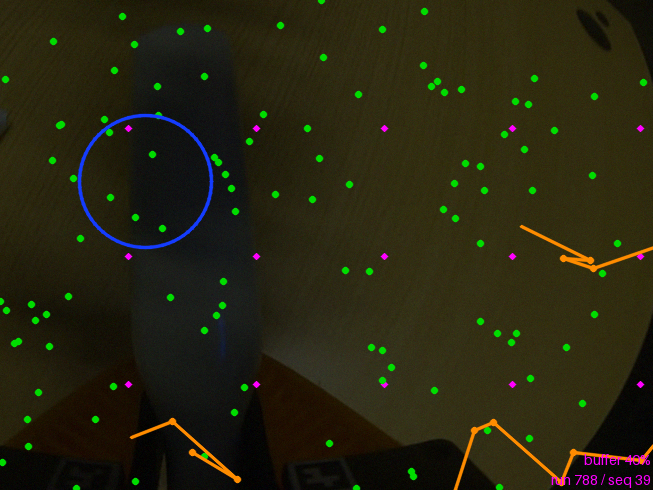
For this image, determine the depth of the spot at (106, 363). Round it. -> Approximately 6 in.
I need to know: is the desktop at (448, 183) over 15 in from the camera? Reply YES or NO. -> NO
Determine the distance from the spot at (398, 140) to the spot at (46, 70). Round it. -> Around 7 in.
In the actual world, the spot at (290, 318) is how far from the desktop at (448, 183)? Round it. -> roughly 4 in
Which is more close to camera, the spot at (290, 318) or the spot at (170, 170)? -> the spot at (170, 170)
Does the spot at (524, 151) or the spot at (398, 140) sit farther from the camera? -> I'd go with the spot at (524, 151).
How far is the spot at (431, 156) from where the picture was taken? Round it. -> The spot at (431, 156) sits about 8 in away.
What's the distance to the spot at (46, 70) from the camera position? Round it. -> The depth is 5 in.
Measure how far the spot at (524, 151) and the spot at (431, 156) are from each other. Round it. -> roughly 3 in
